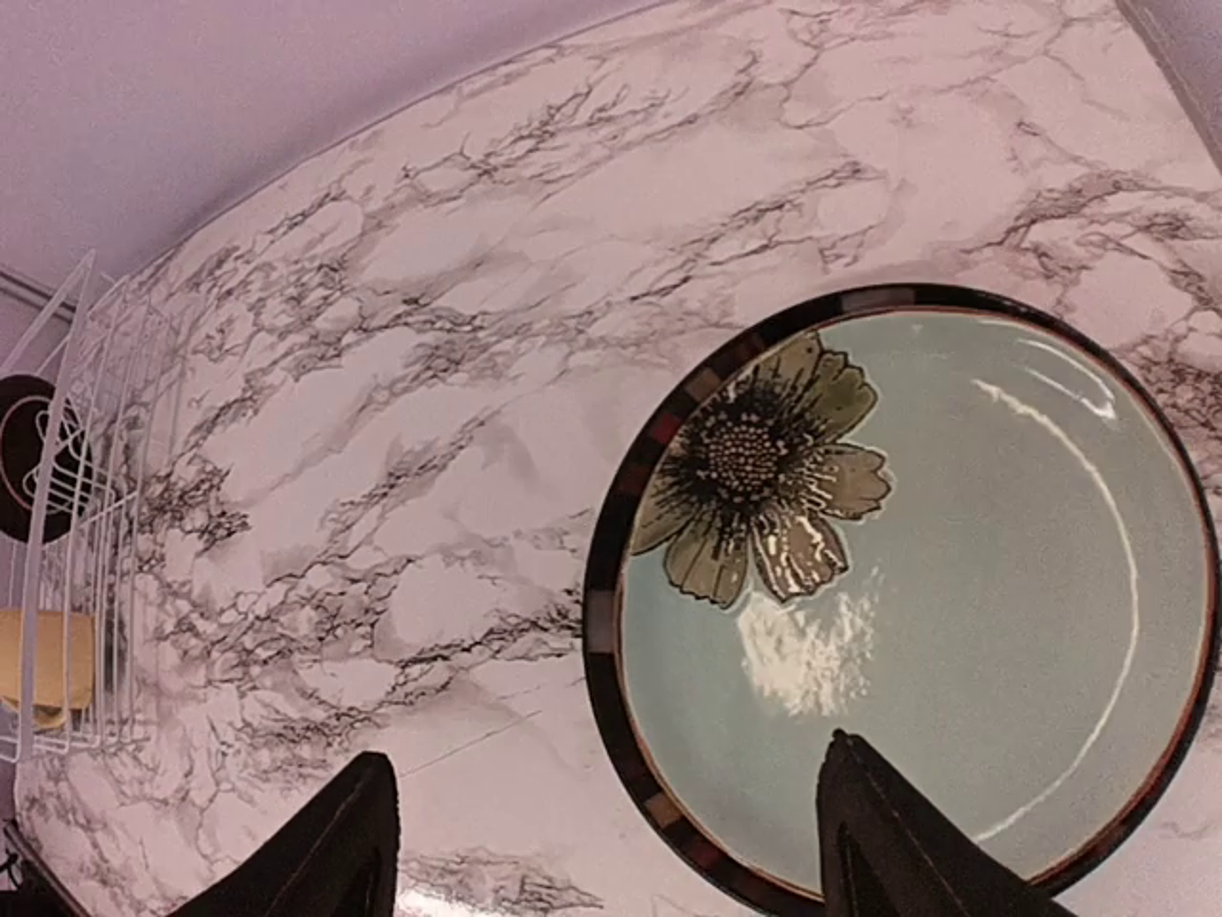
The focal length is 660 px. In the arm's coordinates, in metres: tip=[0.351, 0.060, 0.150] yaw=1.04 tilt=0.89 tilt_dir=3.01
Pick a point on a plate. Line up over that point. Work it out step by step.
Plate: at (909, 520)
Where the gripper would land: (767, 723)
Offset right in the picture ≈ 0.054 m
Offset up in the picture ≈ 0.064 m
Picture right, in the arm's axes = (cos(yaw), sin(yaw)) = (cos(1.04), sin(1.04)) = (0.506, 0.862)
Picture up, in the arm's axes = (-sin(yaw), cos(yaw)) = (-0.862, 0.506)
Move = offset right × picture right + offset up × picture up = 0.054 × (0.506, 0.862) + 0.064 × (-0.862, 0.506) = (-0.028, 0.079) m
Target = tip + move = (0.351, 0.060) + (-0.028, 0.079) = (0.323, 0.139) m
Distance to move = √((-0.028)² + 0.079²) = 0.084 m
Lined up to begin with (within 0.02 m)? 0.084 ≥ 0.02, so no
